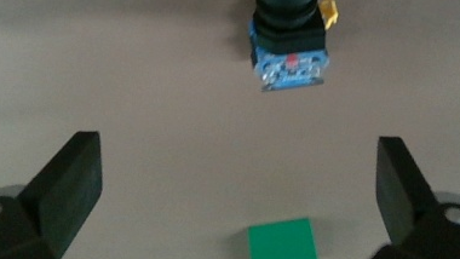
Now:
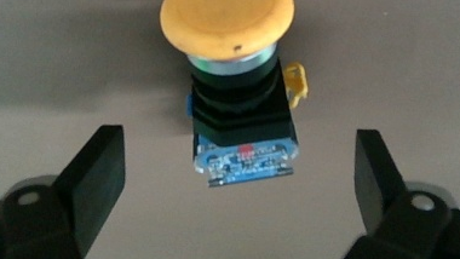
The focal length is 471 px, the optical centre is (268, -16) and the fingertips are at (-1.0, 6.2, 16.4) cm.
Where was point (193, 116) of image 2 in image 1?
[255, 33]
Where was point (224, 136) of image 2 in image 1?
[278, 46]
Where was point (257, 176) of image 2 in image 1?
[297, 83]
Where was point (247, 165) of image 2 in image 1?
[291, 73]
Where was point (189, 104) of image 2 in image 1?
[252, 25]
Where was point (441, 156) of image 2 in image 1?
[428, 88]
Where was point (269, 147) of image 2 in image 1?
[308, 58]
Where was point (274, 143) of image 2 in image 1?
[312, 55]
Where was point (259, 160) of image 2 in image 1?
[300, 69]
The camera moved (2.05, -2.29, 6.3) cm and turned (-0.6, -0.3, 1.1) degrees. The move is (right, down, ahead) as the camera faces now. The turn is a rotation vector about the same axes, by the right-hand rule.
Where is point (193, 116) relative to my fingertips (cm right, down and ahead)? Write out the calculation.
In image 1: (255, 33)
Lens distortion: small
Corrected for the turn = (255, 33) rotated by (0.6, 0.3, -1.1) degrees = (258, 28)
Parallax in y = 28 - 116 = -88 px
Pixels from centre = 28 - (-16) = 44 px
Depth = (focal length * move down - pixels from centre * move ahead) / parallax = (471 * (-2.29) - 44 * 6.3) / (-88) = (-1078.59 - 277.2) / (-88) = -1355.79 / (-88) = 15.4 cm
Right of the camera = (x - centre x) * depth / focal length = (193 - 268) * 15.4 / 471 = -2.5 cm
Down from the camera = (y - centre y) * depth / focal length = (116 - (-16)) * 15.4 / 471 = 4.3 cm
Offset = (right, down, depth) - fingertips = (-2.5, 4.3, 15.4) - (-1.0, 6.2, 16.4) = (-1.5, -1.9, -1.0) cm
Would the fingertips close on that exact spot? no
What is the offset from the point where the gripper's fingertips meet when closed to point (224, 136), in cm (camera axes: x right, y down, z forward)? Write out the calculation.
In image 1: (278, 46)
Lens distortion: small
Corrected for the turn = (278, 46) rotated by (0.6, 0.3, -1.1) degrees = (282, 41)
Parallax in y = 41 - 136 = -95 px
Pixels from centre = 41 - (-16) = 57 px
Depth = (focal length * move down - pixels from centre * move ahead) / parallax = (471 * (-2.29) - 57 * 6.3) / (-95) = (-1078.59 - 359.1) / (-95) = -1437.69 / (-95) = 15.1 cm
Right of the camera = (x - centre x) * depth / focal length = (224 - 268) * 15.1 / 471 = -1.4 cm
Down from the camera = (y - centre y) * depth / focal length = (136 - (-16)) * 15.1 / 471 = 4.9 cm
Offset = (right, down, depth) - fingertips = (-1.4, 4.9, 15.1) - (-1.0, 6.2, 16.4) = (-0.4, -1.3, -1.3) cm
Would the fingertips close on that exact spot? maybe
